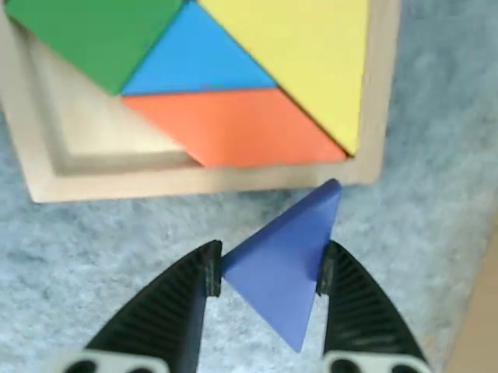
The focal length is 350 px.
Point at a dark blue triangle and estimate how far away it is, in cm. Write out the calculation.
Position in the image: (280, 264)
Edge pixels: (238, 246), (320, 267)
Size in pixels = √((320 − 238)² + (267 − 246)²) = 85 px
True size ≈ 2.8 cm
Distance = focal length × true size ÷ size in pixels = 350 × 2.8 ÷ 85 = 11.5 cm
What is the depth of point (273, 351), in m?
0.178
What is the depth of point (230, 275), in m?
0.115
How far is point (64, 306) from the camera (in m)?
0.152
